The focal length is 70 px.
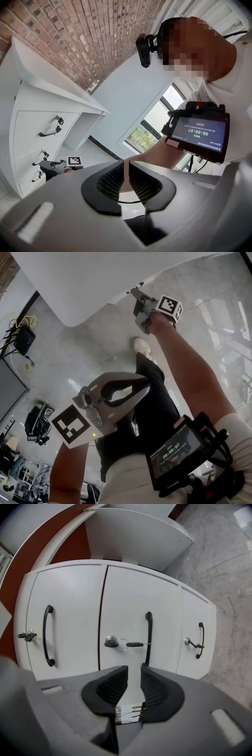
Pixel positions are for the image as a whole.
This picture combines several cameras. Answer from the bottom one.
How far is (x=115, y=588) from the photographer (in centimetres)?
12.7

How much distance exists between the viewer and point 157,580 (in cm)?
14.0

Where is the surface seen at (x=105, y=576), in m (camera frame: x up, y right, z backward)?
(0.103, -0.042, -0.122)

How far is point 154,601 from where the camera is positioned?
0.461 ft

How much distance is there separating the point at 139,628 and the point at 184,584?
0.606 ft

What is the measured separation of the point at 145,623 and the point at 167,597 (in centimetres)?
8.6

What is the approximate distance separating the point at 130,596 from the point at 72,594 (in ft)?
0.349

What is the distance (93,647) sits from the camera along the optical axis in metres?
0.125

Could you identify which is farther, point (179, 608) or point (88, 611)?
point (179, 608)

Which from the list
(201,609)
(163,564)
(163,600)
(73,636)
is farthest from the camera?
(163,564)

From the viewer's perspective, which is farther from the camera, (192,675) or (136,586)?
(192,675)

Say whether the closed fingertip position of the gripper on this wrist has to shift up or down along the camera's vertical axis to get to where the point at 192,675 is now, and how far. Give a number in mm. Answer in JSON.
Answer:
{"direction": "down", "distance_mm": 113}

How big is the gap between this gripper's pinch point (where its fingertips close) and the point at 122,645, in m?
0.036

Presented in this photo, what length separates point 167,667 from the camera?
153mm

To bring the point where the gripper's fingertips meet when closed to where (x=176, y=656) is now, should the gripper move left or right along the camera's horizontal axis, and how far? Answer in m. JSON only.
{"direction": "right", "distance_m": 0.121}

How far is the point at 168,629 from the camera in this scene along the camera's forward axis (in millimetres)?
148

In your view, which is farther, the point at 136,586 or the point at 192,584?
the point at 192,584

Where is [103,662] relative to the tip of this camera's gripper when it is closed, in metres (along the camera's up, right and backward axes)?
(-0.008, -0.047, -0.022)

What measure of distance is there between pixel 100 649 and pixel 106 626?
0.142 feet

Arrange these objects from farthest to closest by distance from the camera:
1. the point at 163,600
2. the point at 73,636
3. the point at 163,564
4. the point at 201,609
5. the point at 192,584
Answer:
1. the point at 163,564
2. the point at 192,584
3. the point at 201,609
4. the point at 163,600
5. the point at 73,636

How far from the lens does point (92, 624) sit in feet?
0.403

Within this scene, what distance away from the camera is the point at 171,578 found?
0.471 ft

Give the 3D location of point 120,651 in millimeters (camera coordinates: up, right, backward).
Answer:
(-40, -10, -134)

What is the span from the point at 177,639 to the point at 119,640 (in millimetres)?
135

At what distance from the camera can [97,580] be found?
11.9 cm

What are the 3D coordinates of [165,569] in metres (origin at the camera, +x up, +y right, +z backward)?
(0.639, 0.394, -0.577)

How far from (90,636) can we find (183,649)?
22.0 centimetres
